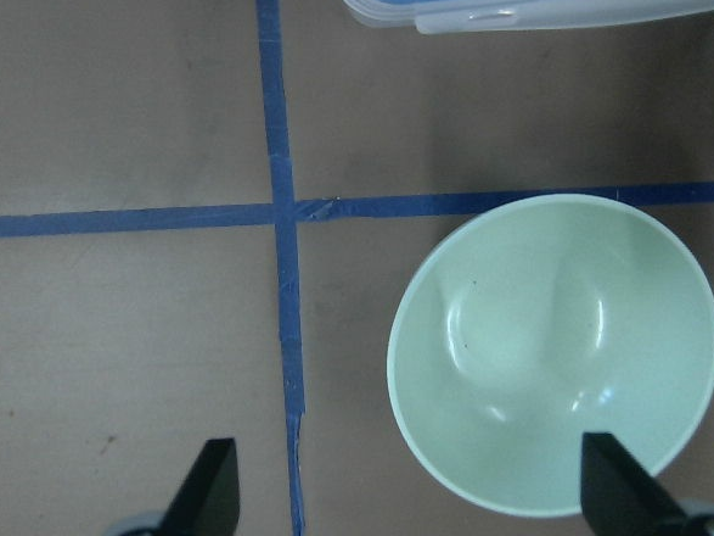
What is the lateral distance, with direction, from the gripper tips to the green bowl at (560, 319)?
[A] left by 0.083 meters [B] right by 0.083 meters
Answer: [B]
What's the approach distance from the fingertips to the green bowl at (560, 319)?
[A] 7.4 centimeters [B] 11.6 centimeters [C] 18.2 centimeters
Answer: [B]
